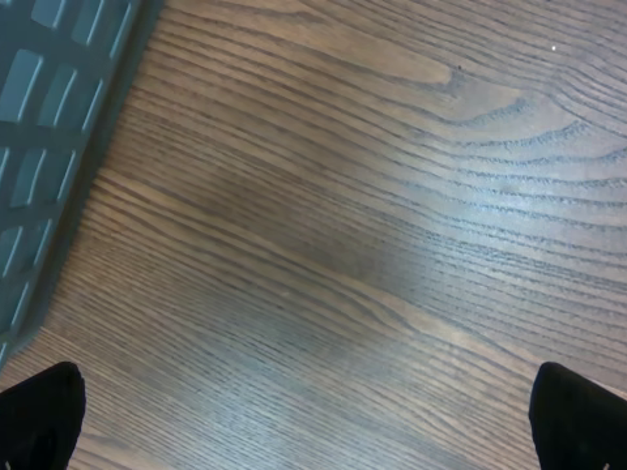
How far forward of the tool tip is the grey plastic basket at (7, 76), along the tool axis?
Roughly 8.3 centimeters ahead of the tips.

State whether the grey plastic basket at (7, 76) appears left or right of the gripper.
Left for the grey plastic basket at (7, 76).

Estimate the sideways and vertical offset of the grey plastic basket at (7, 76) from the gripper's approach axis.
Go 10.1 centimeters to the left and 5.8 centimeters up.

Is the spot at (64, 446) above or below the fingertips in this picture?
In the picture, the spot at (64, 446) is below the fingertips.

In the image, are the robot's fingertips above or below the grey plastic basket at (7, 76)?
In the image, the robot's fingertips are below the grey plastic basket at (7, 76).

